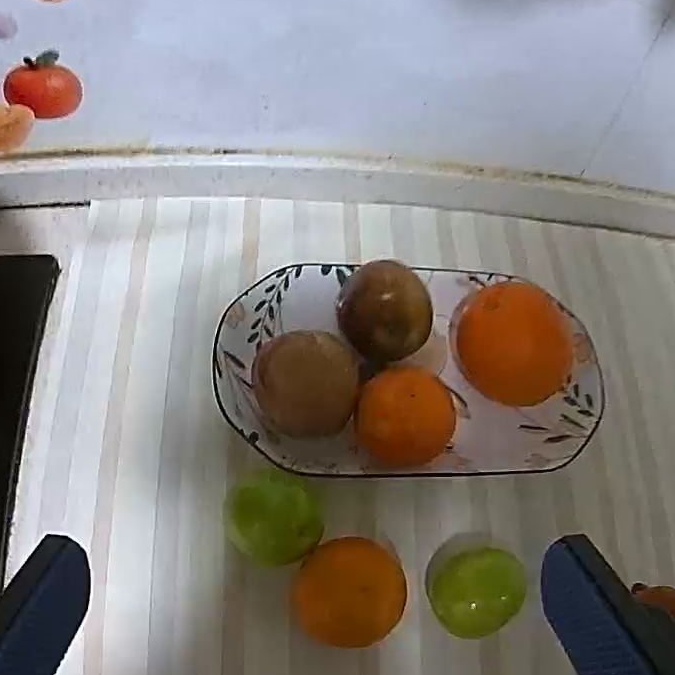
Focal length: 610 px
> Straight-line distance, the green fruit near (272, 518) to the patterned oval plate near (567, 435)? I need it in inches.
8.5
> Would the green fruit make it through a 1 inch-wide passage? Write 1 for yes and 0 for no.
0
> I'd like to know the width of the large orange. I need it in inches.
3.5
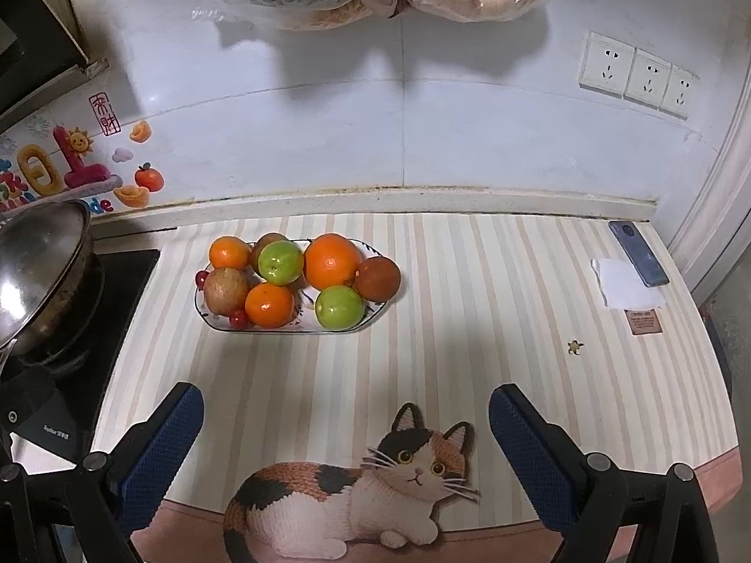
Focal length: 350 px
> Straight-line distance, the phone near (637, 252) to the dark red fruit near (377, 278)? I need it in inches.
19.7
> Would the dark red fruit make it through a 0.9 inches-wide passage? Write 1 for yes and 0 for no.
0
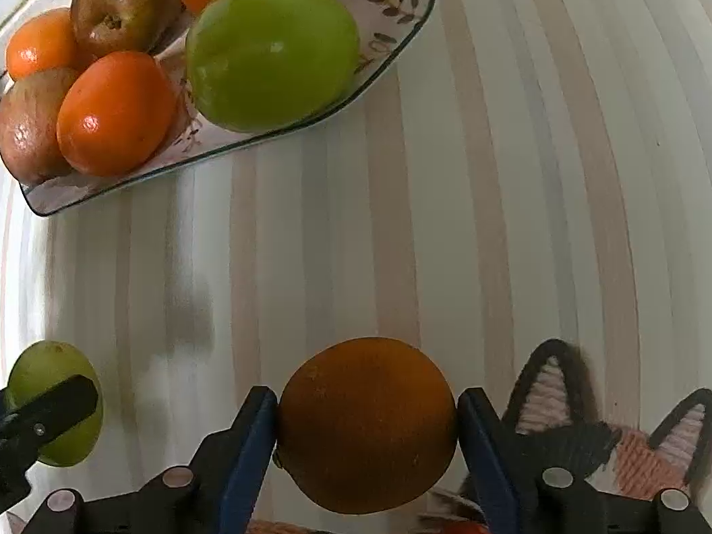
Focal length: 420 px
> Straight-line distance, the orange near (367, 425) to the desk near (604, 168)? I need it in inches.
4.9
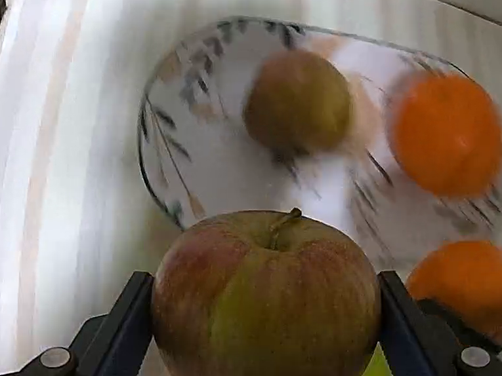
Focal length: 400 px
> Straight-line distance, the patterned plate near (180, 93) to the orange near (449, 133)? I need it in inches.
6.6
